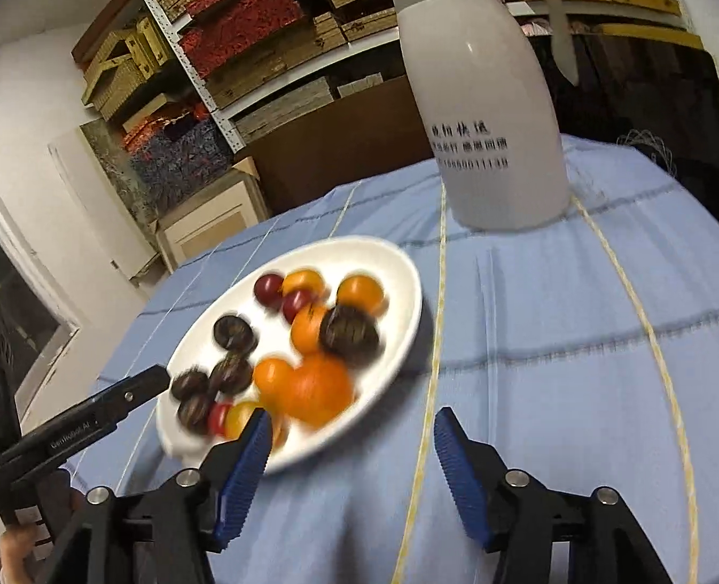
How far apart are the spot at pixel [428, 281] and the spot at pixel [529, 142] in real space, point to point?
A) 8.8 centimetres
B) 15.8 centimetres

B

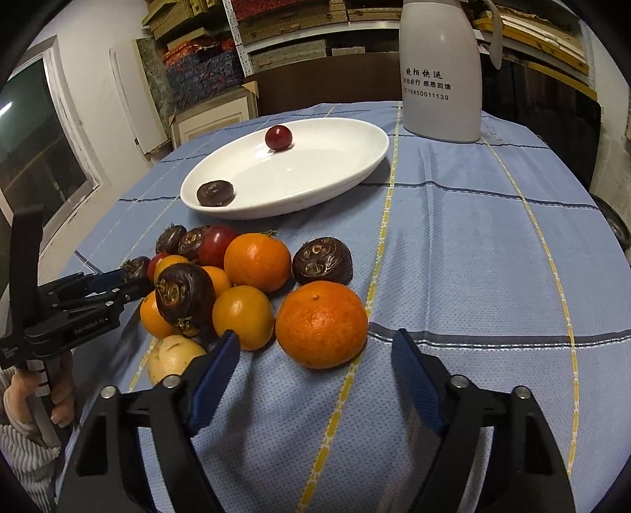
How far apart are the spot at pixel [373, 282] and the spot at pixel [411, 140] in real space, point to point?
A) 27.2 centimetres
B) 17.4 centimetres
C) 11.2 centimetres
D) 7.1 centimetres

A

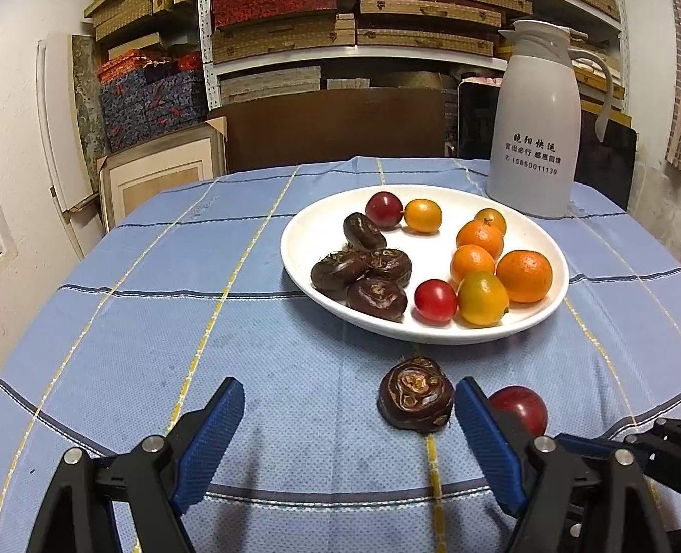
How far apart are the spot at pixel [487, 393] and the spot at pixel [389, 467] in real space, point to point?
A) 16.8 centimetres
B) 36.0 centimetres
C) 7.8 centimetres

C

